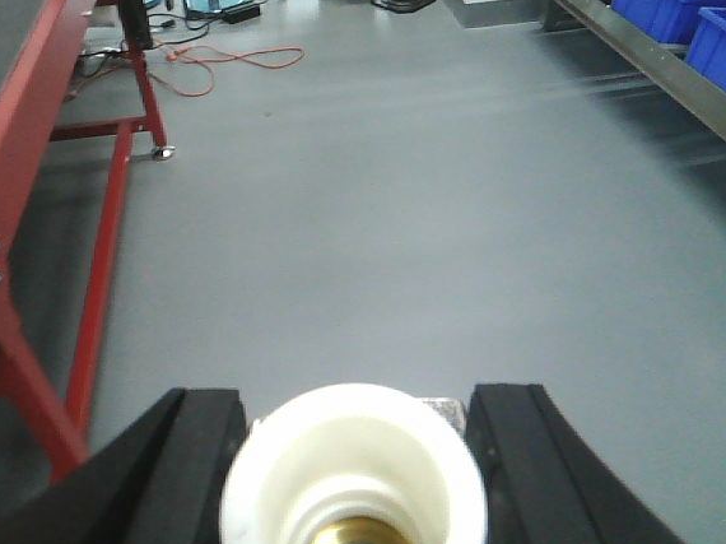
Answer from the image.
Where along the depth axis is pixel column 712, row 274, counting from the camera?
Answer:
1742 mm from the camera.
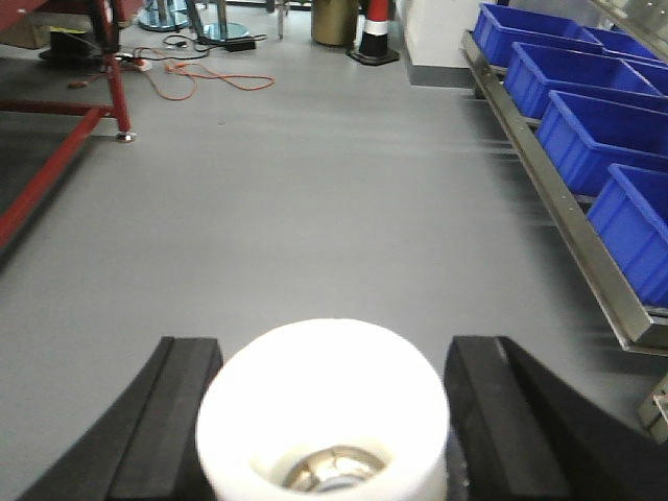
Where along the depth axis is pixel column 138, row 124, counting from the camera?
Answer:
2346 mm from the camera.
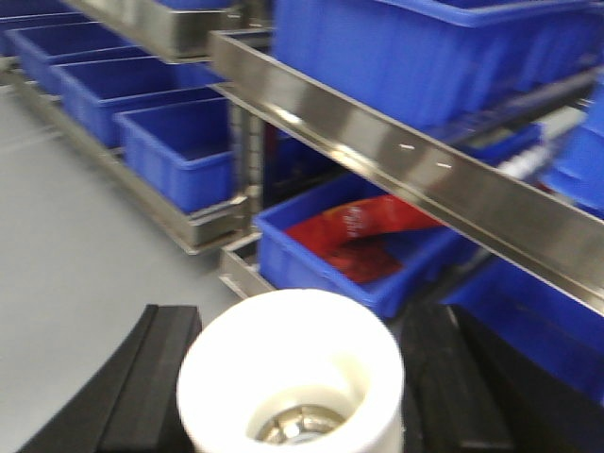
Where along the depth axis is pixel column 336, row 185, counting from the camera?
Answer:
1268 mm from the camera.
